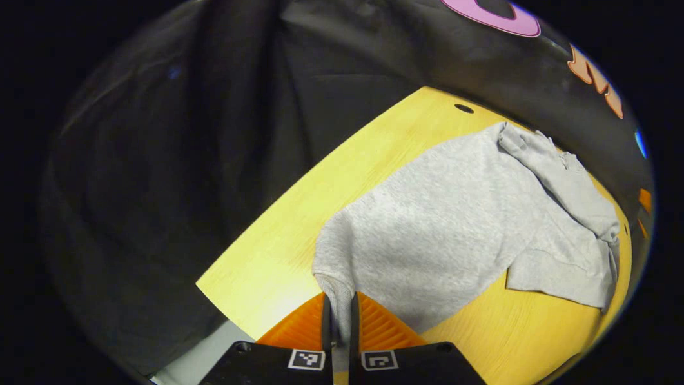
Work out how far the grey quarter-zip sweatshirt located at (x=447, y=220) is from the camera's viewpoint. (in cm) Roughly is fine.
17

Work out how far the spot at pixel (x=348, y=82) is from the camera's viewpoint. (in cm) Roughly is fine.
53

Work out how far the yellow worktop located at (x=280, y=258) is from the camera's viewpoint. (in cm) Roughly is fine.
17

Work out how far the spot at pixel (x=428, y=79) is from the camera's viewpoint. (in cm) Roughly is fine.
50

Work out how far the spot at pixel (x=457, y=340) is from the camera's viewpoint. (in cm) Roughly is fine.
10

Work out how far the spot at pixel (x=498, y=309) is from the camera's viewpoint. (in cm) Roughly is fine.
12

